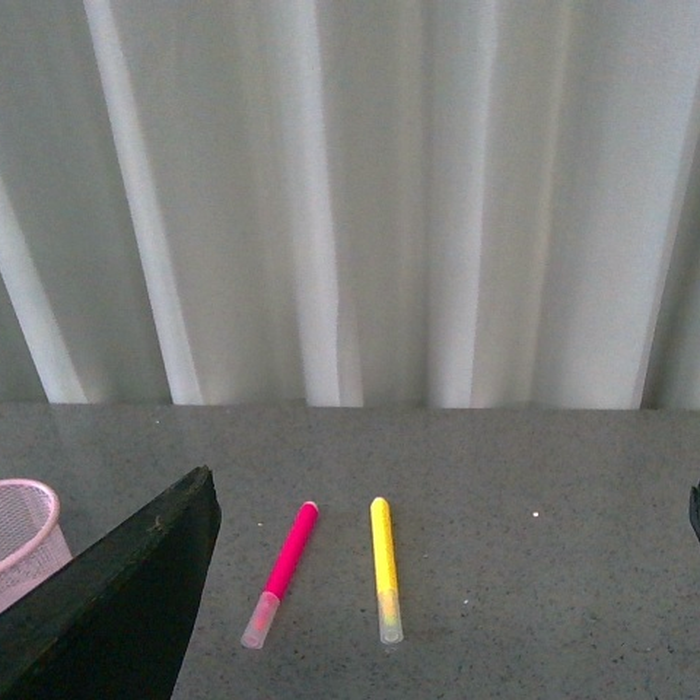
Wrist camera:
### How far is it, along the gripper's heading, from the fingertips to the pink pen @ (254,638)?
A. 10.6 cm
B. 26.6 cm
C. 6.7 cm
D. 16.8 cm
D

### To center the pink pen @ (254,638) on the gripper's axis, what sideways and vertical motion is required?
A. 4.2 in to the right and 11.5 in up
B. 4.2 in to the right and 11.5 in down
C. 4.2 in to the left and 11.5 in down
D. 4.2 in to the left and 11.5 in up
C

